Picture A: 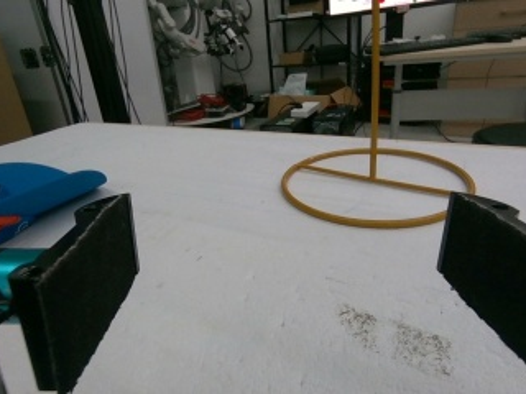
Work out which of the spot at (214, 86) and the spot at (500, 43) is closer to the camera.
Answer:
the spot at (500, 43)
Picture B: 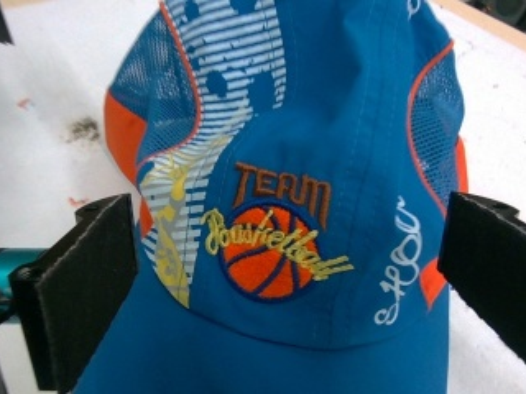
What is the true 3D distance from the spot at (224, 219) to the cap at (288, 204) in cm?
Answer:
2.1 centimeters
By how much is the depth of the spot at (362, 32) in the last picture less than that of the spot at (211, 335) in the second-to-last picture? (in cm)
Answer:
5.6 centimeters
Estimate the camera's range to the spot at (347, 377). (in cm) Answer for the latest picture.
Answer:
12.0 centimeters
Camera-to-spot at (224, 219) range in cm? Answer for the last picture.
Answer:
11.5 centimeters
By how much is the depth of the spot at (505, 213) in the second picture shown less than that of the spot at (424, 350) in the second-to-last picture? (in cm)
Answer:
7.6 centimeters
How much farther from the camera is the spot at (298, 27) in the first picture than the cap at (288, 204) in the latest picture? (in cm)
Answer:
293.7 centimeters
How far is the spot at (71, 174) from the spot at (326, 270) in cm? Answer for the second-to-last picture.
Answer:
23.4 centimeters
